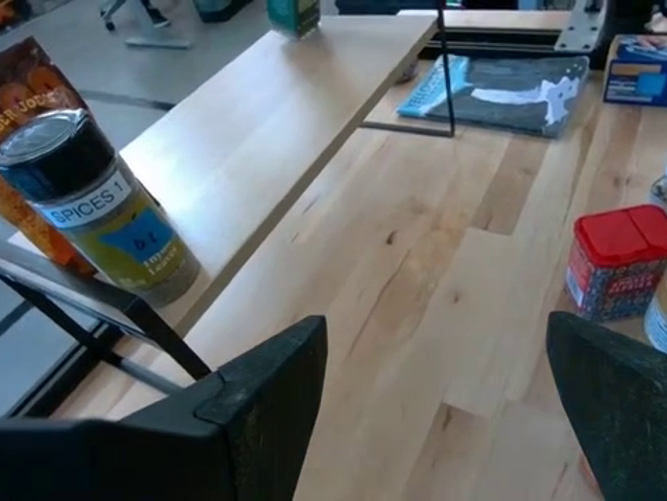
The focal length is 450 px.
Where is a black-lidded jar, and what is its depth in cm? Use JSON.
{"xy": [59, 162], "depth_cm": 18.9}
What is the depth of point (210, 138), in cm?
37.6
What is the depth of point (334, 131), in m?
0.35
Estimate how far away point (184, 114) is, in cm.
41.4
